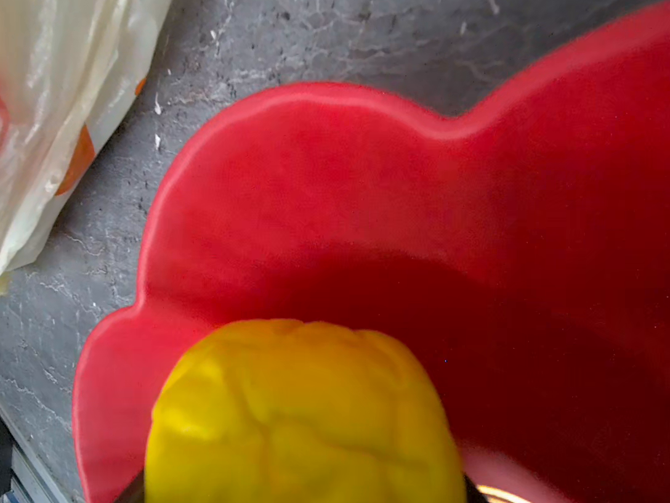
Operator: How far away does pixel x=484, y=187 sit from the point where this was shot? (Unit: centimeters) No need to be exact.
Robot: 7 centimeters
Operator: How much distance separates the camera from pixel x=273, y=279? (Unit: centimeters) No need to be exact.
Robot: 11 centimeters
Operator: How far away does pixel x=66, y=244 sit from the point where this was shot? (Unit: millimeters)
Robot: 220 millimeters
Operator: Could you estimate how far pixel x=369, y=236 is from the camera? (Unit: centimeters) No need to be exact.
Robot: 9 centimeters
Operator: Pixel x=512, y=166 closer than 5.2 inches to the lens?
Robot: Yes
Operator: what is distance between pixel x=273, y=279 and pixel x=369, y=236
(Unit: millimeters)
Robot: 30 millimeters
